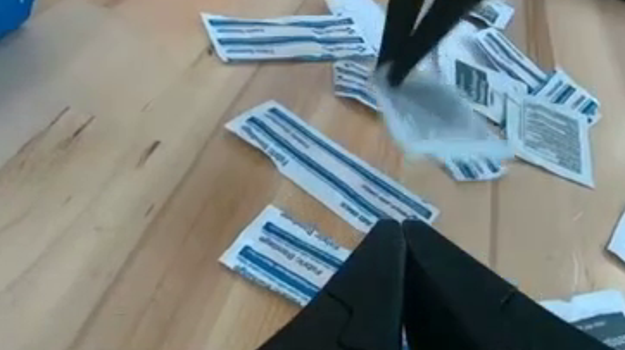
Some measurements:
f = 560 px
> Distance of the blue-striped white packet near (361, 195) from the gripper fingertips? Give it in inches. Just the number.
4.6
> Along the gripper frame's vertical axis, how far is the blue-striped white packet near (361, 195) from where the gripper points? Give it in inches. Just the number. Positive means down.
1.5
